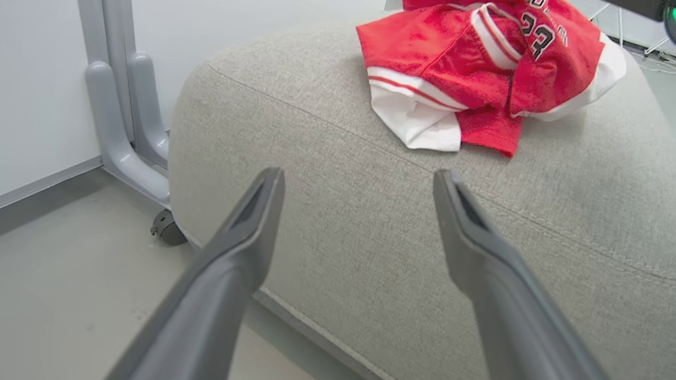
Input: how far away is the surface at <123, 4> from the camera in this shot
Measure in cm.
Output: 52.8 cm.
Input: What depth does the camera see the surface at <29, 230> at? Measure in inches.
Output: 22.4 in.
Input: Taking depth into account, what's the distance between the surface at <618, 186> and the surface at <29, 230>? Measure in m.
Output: 0.748 m.
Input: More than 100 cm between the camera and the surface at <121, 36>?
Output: No.
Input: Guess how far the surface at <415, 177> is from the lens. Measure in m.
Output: 0.292 m.
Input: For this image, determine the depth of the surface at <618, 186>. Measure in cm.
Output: 27.9 cm.
